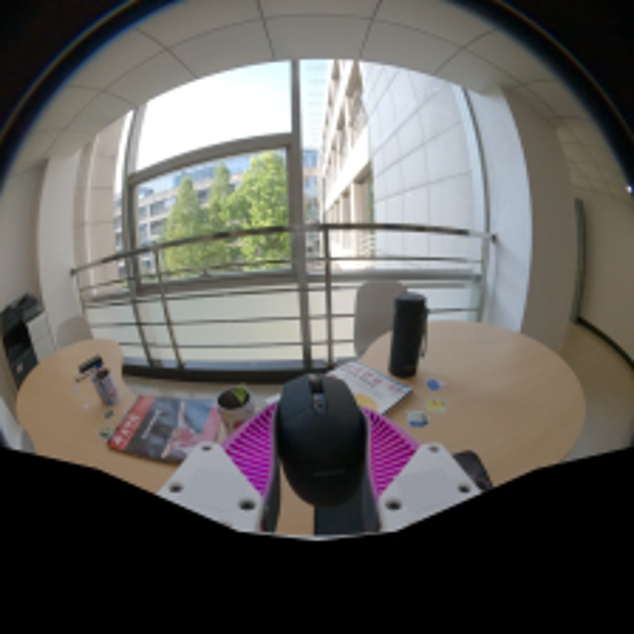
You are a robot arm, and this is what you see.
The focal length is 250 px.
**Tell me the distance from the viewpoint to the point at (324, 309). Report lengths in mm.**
1782 mm

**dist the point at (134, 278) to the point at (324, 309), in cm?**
164.4 cm

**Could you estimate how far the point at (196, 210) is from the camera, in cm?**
160.4 cm

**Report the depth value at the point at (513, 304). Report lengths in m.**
1.427 m

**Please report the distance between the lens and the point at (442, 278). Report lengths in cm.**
181.2 cm

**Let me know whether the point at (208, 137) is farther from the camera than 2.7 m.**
Nope

